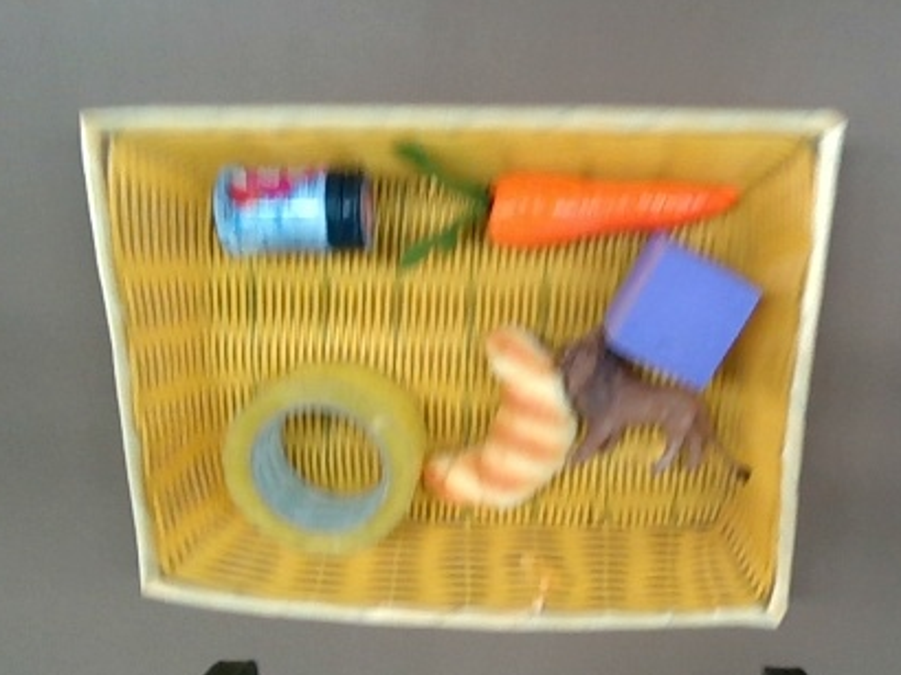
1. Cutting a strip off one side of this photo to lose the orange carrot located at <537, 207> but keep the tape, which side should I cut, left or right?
Right
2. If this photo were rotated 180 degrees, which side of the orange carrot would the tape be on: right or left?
Right
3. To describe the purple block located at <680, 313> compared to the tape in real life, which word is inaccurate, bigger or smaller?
Bigger
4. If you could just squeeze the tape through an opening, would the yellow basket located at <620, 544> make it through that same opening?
No
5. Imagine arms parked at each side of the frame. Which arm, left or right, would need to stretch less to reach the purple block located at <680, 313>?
Right
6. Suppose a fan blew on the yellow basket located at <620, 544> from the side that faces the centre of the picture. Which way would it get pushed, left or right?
Right
